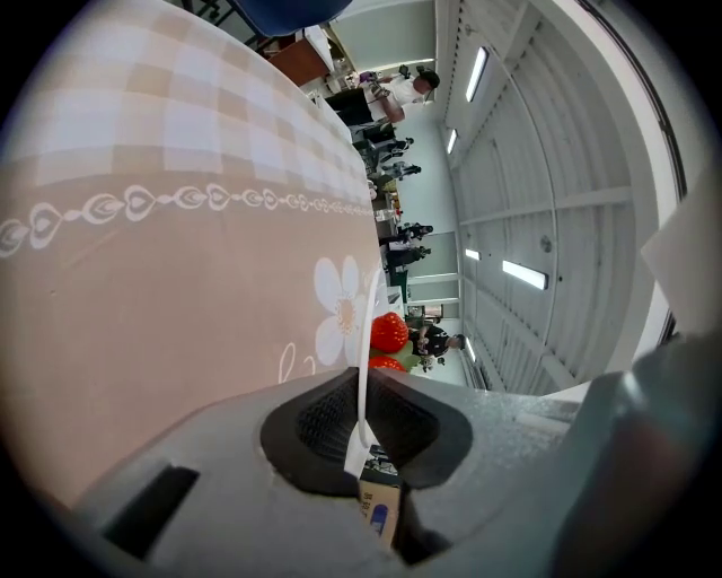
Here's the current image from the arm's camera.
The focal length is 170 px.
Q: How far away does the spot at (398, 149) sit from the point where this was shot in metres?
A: Approx. 3.79 m.
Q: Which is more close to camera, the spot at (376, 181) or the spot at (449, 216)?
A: The spot at (376, 181).
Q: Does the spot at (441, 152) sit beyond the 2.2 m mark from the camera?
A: Yes.
